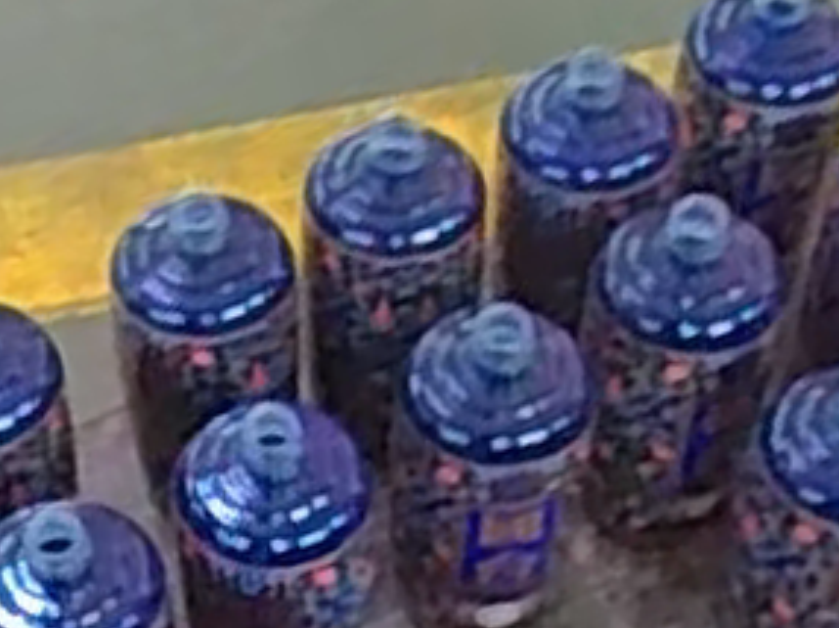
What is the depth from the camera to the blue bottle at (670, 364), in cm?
97.3
